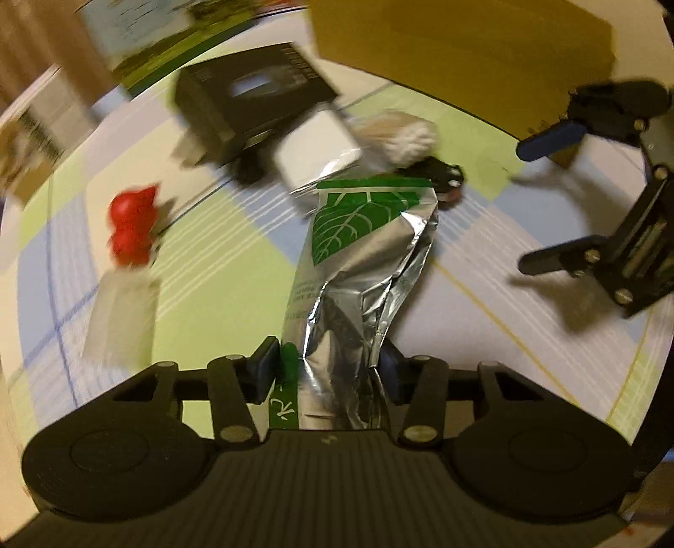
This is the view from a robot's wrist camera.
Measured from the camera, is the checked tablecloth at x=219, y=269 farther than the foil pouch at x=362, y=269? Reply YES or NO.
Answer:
YES
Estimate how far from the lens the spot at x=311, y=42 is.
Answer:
379mm
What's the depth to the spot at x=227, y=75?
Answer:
196mm
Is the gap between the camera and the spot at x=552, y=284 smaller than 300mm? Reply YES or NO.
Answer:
YES
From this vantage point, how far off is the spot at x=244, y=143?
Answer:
210mm
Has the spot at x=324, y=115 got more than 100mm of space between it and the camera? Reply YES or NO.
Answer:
YES
